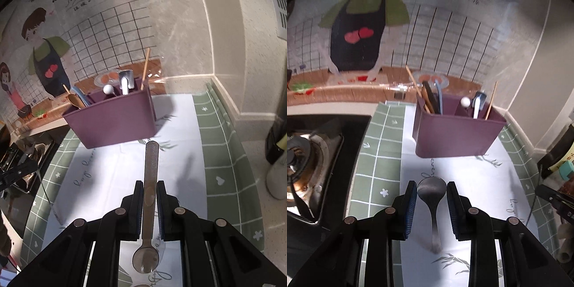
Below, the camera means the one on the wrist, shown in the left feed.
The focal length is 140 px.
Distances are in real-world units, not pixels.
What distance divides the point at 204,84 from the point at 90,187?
1.268ft

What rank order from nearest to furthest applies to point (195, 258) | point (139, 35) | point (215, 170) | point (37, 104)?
point (195, 258) < point (215, 170) < point (139, 35) < point (37, 104)

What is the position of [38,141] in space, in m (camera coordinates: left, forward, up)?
(0.353, 0.355, 0.012)

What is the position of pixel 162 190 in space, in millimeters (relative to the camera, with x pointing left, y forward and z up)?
(-15, 106, -38)

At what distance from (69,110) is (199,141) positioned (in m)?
0.287

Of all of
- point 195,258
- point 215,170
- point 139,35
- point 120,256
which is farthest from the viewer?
point 139,35

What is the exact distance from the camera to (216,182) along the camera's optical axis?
17.9cm

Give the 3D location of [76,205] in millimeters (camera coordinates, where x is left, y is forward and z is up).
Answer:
(131, 217, -117)

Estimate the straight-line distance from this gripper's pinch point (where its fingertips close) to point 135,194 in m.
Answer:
0.031

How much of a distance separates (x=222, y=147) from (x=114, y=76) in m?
0.359

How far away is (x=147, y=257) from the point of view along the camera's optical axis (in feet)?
0.304

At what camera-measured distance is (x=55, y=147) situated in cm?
36.9

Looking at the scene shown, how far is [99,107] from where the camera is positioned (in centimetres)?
23.1

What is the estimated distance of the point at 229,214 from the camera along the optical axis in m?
0.140

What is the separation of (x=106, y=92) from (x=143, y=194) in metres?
0.232

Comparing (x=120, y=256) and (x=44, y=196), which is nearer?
(x=120, y=256)

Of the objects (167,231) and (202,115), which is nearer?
(167,231)

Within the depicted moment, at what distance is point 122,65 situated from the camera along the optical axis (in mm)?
352

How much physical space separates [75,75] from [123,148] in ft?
1.096

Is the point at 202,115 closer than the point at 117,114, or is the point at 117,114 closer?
the point at 117,114

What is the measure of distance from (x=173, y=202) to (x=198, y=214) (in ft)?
0.328

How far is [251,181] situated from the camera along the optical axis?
13.7 cm

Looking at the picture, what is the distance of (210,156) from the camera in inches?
8.34

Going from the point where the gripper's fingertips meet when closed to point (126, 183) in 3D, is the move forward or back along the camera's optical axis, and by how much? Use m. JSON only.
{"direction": "forward", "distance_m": 0.097}

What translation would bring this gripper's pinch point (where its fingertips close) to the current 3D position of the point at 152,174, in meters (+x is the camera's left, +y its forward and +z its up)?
(-0.001, -0.008, 0.015)

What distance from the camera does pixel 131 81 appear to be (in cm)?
26.0

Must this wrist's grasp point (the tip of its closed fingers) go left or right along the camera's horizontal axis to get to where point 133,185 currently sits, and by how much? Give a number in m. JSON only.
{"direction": "left", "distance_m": 0.024}
